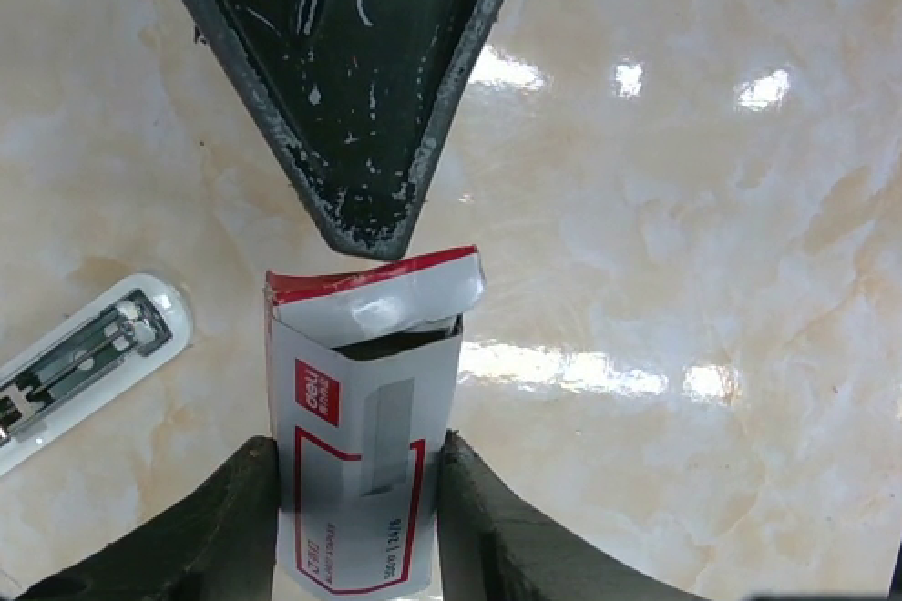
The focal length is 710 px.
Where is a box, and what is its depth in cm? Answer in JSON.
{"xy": [361, 345], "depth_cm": 11.8}
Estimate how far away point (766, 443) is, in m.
0.235
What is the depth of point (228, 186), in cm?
23.0
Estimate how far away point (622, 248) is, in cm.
22.8
